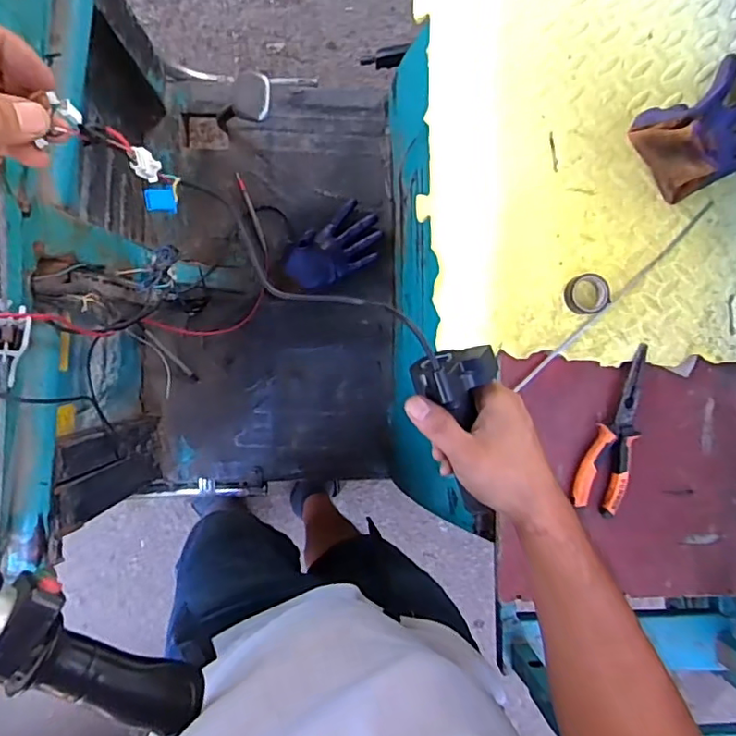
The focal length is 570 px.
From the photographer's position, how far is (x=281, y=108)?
1.023 meters

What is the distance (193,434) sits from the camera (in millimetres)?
1007

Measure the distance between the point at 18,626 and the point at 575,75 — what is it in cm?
71.5

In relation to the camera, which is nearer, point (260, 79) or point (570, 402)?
point (570, 402)

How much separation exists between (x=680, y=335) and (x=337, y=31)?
3.623 ft

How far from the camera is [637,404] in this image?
645mm

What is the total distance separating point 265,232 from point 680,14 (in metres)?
0.672

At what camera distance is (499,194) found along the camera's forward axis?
635 millimetres

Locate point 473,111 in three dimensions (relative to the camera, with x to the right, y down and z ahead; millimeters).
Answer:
(120, -291, 646)

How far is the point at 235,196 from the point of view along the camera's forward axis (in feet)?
3.297

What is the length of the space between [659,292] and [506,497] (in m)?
0.369

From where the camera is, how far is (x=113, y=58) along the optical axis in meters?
0.852

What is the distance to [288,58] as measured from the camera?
1.331 m

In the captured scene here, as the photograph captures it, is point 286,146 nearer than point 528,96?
No

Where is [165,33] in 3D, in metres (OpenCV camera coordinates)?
(-0.459, -0.760, 1.295)

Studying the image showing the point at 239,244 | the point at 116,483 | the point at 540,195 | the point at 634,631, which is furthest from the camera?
the point at 239,244

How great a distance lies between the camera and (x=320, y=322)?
40.47 inches

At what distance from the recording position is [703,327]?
2.147ft

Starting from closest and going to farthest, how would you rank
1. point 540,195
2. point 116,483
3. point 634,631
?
point 634,631, point 540,195, point 116,483

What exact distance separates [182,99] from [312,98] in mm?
228

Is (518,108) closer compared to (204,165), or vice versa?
(518,108)

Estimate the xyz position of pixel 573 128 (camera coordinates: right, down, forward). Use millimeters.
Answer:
(234, -272, 649)

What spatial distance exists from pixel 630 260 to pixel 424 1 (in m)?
0.386
